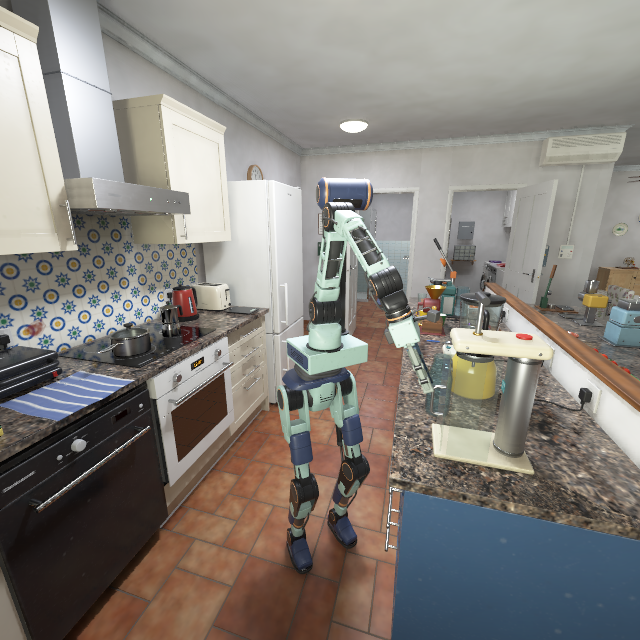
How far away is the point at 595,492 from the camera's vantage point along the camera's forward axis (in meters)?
0.750

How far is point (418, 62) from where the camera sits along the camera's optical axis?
2179mm

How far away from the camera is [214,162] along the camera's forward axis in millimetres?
2184

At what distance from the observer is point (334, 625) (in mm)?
1261

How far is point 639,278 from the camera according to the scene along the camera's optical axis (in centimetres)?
578.5

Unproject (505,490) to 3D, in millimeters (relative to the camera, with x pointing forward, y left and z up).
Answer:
(756, -439, -404)

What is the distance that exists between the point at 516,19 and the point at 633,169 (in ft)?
20.158

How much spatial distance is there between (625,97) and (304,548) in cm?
423.3

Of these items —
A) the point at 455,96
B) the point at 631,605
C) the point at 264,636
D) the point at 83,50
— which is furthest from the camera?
the point at 455,96

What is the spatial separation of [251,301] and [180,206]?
1.015m

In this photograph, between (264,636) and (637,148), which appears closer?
(264,636)

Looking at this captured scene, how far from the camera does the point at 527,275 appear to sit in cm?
367.7

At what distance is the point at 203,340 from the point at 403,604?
1423 mm

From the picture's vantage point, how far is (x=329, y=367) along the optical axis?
122.9 cm

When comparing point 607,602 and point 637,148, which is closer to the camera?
point 607,602

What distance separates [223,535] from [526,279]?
12.722ft

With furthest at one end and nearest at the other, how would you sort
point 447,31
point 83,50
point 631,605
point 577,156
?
point 577,156 → point 447,31 → point 83,50 → point 631,605

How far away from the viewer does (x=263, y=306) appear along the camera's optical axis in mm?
2578

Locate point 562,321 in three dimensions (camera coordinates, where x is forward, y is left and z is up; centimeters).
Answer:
(214.1, -162.6, -1.0)

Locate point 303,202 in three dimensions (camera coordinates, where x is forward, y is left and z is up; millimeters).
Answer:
(4755, 246, 1750)

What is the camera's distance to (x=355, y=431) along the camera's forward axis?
1398mm

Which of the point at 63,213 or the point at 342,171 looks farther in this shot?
the point at 342,171

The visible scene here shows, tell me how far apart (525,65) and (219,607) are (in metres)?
3.600
